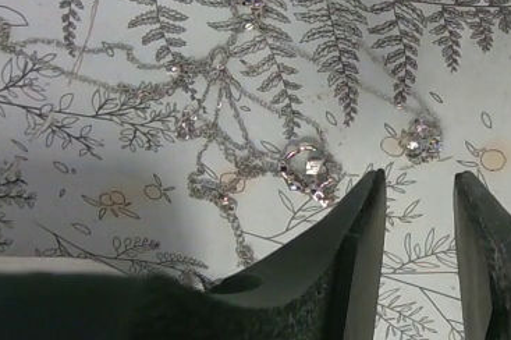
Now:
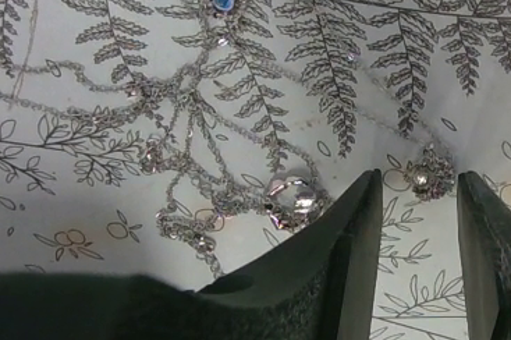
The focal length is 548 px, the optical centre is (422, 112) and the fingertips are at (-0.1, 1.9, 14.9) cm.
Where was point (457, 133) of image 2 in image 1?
[443, 105]
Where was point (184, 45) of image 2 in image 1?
[217, 29]
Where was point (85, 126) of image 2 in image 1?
[131, 98]
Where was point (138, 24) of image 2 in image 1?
[180, 11]
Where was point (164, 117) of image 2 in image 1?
[198, 91]
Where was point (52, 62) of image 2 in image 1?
[107, 43]
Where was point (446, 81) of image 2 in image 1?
[433, 60]
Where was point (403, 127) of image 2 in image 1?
[397, 99]
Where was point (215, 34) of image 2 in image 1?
[242, 19]
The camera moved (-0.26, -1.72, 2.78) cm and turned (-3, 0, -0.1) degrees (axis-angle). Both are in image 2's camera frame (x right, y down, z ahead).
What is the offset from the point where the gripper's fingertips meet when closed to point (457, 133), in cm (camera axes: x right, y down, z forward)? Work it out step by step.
Match in image 1: (443, 105)
Lens distortion: small
Corrected for the turn = (443, 105) rotated by (3, 0, 0.1) degrees = (443, 76)
Disparity in y = 76 - 133 = -57 px
Pixels from centre = 76 - 112 = -36 px
Depth = (focal length × move down - pixels from centre × move ahead) / disparity = (548 × (-1.72) - (-36) × 2.78) / (-57) = (-942.56 - (-100.08)) / (-57) = -842.48 / (-57) = 14.8 cm
Right of the camera = (x - centre x) × depth / focal length = (457 - 422) × 14.8 / 548 = 0.9 cm
Down from the camera = (y - centre y) × depth / focal length = (133 - 112) × 14.8 / 548 = 0.6 cm
From the fingertips = (right, down, depth) - fingertips = (0.9, 0.6, 14.8) - (-0.1, 1.9, 14.9) = (1.0, -1.3, -0.1) cm
Between the fingers? maybe
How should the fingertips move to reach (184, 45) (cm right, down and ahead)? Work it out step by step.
Match in image 1: (217, 29)
Lens distortion: small
Corrected for the turn = (217, 29) rotated by (3, 0, 0.1) degrees = (215, -1)
Disparity in y = -1 - 45 = -46 px
Pixels from centre = -1 - 112 = -113 px
Depth = (focal length × move down - pixels from centre × move ahead) / disparity = (548 × (-1.72) - (-113) × 2.78) / (-46) = (-942.56 - (-314.14)) / (-46) = -628.42 / (-46) = 13.7 cm
Right of the camera = (x - centre x) × depth / focal length = (184 - 422) × 13.7 / 548 = -6.0 cm
Down from the camera = (y - centre y) × depth / focal length = (45 - 112) × 13.7 / 548 = -1.7 cm
From the fingertips = (right, down, depth) - fingertips = (-6.0, -1.7, 13.7) - (-0.1, 1.9, 14.9) = (-5.9, -3.6, -1.2) cm
Between the fingers? no
